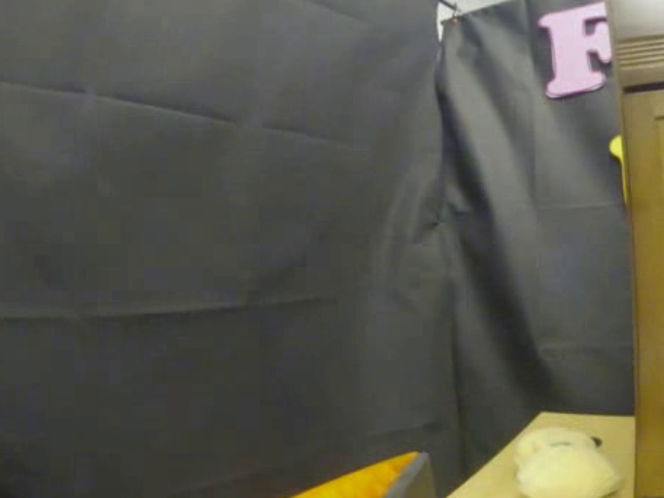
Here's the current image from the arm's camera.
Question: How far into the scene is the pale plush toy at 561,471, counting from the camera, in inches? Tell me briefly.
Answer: 23.3 inches, roughly.

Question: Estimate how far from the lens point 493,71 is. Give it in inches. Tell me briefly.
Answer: Close to 53.4 inches.

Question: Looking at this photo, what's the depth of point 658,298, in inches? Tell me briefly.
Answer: Close to 15.9 inches.

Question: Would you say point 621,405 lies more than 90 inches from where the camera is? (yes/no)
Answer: no

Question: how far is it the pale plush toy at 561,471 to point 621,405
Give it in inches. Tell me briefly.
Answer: About 26.3 inches, straight-line.

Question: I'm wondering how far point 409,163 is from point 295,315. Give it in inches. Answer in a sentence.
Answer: It's about 25.3 inches.

